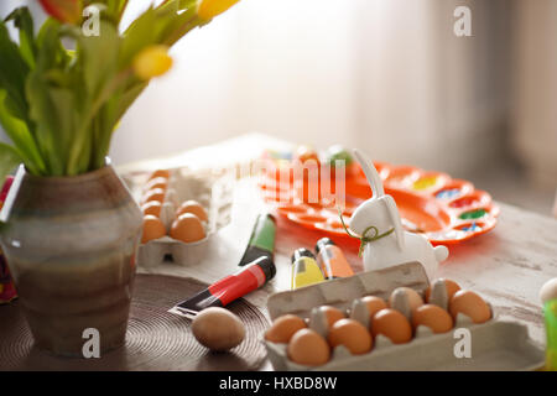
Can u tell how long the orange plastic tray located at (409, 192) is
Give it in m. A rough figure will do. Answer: 0.34
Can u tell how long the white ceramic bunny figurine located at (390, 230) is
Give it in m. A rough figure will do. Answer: 0.17
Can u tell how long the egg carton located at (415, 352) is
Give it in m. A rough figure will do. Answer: 0.29
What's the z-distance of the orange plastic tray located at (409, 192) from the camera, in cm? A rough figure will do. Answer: 168
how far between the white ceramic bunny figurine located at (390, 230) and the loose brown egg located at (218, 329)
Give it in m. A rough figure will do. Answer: 0.24
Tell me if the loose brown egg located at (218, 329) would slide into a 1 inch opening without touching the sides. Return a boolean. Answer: False
